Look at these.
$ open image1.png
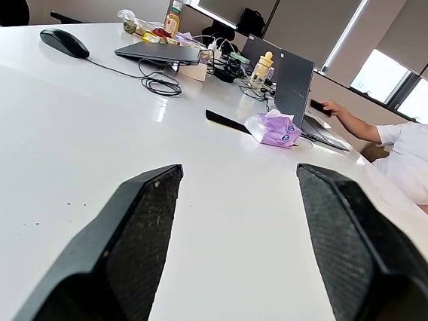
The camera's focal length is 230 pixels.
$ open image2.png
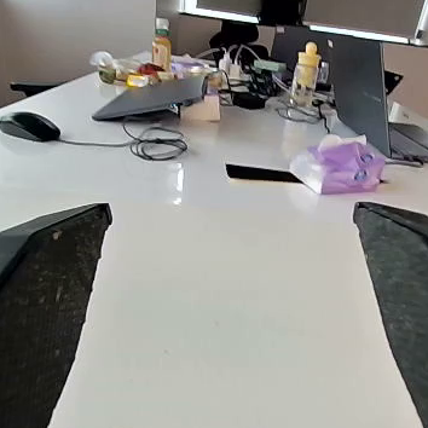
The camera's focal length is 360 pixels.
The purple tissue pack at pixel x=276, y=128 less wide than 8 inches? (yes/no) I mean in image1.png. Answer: yes
